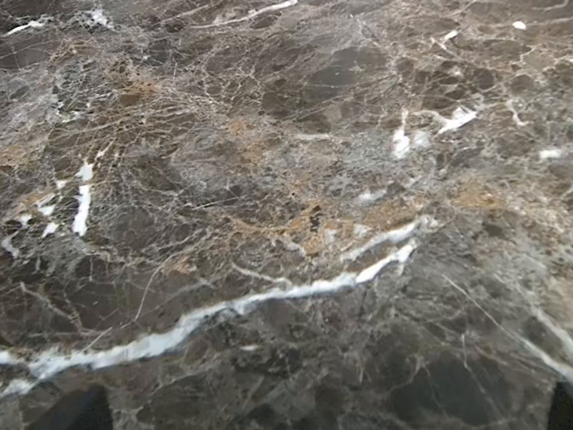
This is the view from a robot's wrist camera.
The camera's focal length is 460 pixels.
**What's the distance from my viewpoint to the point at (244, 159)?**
21.2 cm.

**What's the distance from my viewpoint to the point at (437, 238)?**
17.5 cm.

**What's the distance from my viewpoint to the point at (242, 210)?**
19.9 cm.

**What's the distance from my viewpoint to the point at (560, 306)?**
15.4 cm.

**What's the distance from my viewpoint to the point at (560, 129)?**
18.7 cm.

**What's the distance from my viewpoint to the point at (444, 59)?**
21.9 cm.

